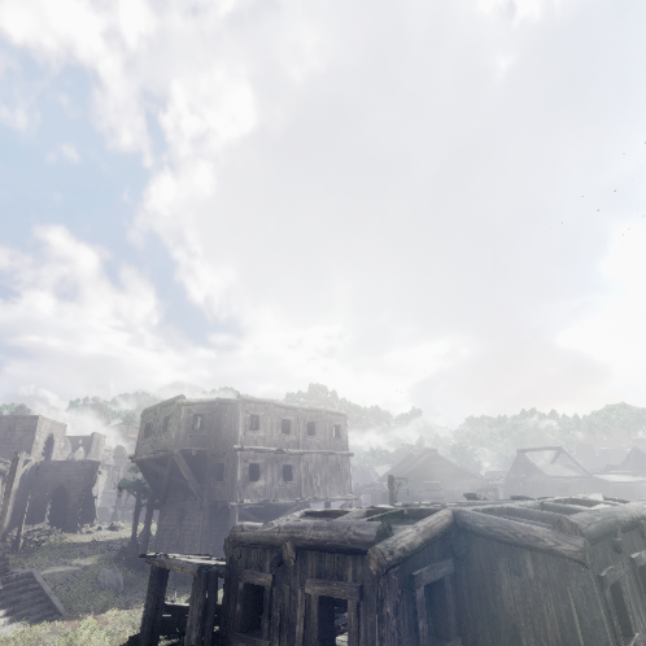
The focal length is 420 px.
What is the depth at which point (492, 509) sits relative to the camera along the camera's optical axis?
350 inches

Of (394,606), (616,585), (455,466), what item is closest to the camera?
(394,606)

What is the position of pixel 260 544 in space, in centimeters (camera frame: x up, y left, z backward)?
(-475, 130, -864)

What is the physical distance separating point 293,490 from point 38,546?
83.2 feet

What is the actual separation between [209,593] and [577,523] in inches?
300

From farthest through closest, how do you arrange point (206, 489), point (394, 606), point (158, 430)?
point (158, 430)
point (206, 489)
point (394, 606)

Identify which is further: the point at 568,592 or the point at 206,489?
the point at 206,489

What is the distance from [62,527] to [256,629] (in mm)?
42982

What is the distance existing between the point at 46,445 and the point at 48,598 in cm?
3759

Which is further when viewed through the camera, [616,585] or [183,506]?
[183,506]

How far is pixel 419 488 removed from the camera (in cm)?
3335

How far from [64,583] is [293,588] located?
2314cm

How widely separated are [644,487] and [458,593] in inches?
1692

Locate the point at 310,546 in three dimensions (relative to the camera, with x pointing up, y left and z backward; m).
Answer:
(-4.25, 0.21, -7.58)

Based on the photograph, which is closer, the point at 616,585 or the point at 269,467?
the point at 616,585

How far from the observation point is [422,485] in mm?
34585

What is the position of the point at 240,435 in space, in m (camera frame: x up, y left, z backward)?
(-6.43, 4.47, -23.03)

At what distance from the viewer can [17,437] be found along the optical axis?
142 feet

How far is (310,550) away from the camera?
763cm

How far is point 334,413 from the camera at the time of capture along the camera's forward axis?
94.3 feet

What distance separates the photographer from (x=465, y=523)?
7.84 metres

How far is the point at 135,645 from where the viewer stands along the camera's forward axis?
10.3 m

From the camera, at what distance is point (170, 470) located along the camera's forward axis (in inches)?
920
